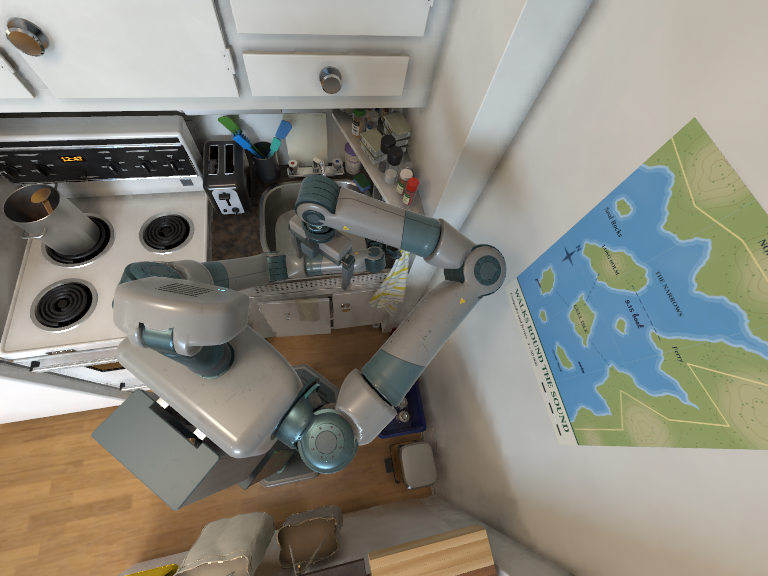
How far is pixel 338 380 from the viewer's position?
203.3cm

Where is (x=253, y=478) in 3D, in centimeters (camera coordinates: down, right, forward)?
(55.7, -38.2, 98.5)

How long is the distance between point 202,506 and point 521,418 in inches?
66.48

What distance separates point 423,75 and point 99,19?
2.321 ft

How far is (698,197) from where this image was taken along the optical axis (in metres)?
0.432

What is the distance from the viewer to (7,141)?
1.026 m

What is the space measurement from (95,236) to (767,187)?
1689 millimetres

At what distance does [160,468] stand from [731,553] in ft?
2.788

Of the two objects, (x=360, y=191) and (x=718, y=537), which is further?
(x=360, y=191)

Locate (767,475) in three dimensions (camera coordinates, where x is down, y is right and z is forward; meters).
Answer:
(0.220, 0.450, 0.395)

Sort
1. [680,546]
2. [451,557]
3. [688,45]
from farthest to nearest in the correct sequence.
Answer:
[451,557] > [680,546] > [688,45]

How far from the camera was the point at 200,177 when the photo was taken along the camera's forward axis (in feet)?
4.332

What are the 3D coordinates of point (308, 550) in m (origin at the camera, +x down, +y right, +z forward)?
(0.882, -0.254, 1.131)

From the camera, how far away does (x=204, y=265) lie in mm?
820

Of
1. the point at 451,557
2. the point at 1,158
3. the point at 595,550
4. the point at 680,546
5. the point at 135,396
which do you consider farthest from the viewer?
the point at 1,158

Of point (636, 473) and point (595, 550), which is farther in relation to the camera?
point (595, 550)

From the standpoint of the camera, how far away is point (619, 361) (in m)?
0.577

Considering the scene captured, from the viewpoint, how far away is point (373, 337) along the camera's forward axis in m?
2.170

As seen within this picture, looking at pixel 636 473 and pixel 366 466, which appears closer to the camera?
pixel 636 473

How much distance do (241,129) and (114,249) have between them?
2.115 ft

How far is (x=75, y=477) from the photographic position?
1.681m

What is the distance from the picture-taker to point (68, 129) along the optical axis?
105.7 cm

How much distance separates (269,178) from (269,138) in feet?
0.515
